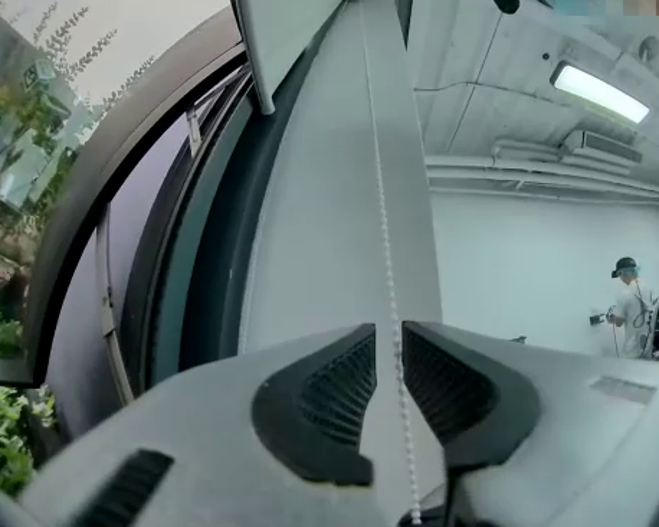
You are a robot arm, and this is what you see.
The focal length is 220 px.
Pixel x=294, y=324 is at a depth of 24 centimeters.
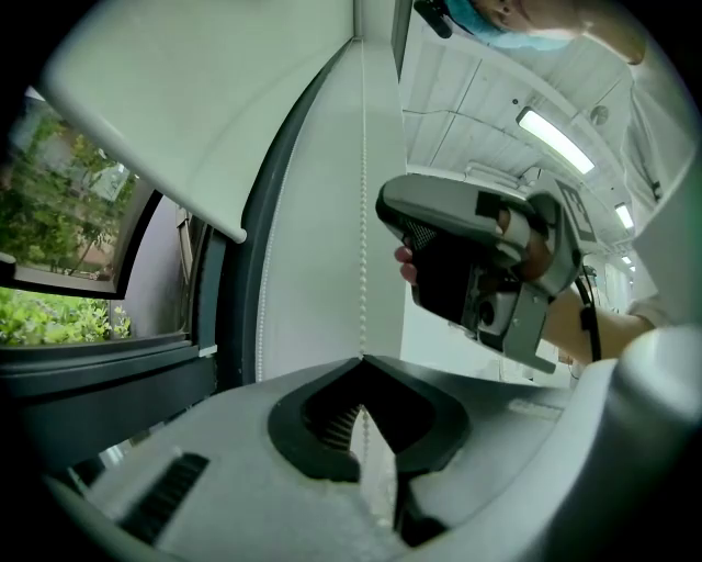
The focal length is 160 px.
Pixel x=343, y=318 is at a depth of 23 centimeters.
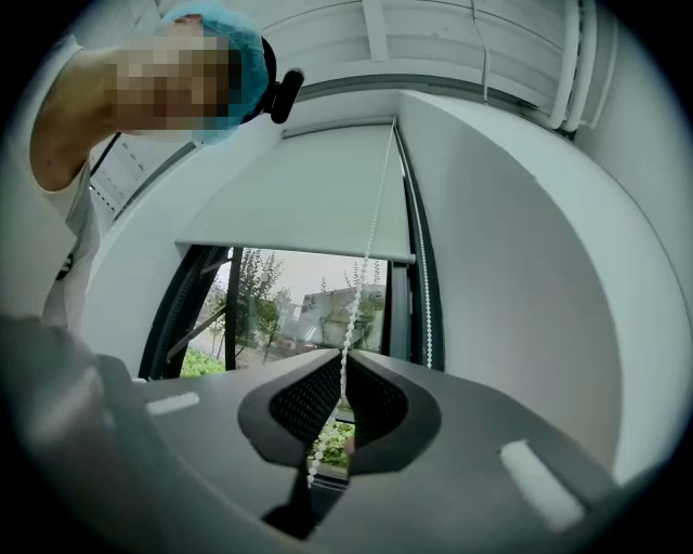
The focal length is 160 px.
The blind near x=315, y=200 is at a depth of 43 centimeters.
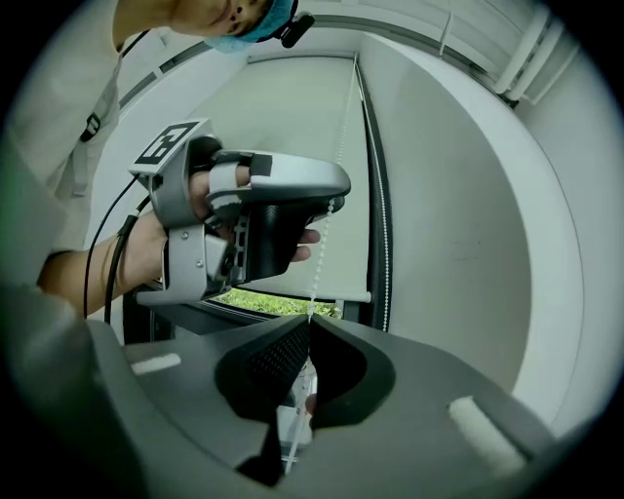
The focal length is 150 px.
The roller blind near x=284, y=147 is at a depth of 35 centimeters.
